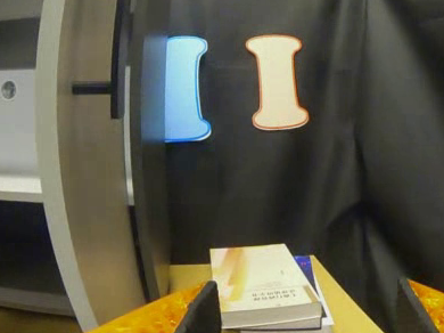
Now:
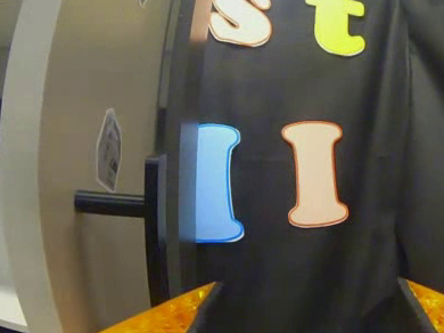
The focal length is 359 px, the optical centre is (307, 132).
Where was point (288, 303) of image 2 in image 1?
[256, 206]
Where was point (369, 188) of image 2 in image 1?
[329, 99]
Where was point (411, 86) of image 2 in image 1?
[367, 7]
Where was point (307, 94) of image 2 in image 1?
[270, 13]
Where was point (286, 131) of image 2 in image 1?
[249, 43]
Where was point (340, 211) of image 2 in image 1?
[301, 115]
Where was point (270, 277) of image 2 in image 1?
[237, 174]
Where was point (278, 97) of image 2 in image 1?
[243, 16]
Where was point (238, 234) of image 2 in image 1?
[206, 132]
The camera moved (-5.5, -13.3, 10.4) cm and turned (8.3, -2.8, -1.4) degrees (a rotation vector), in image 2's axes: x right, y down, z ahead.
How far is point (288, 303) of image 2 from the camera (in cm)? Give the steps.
Match in image 1: (256, 206)
Lens distortion: too large to triangulate
Depth by eye: about 82.0 cm
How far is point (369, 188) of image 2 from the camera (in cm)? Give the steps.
Match in image 1: (329, 99)
Lens distortion: too large to triangulate
Depth by eye: about 97.3 cm
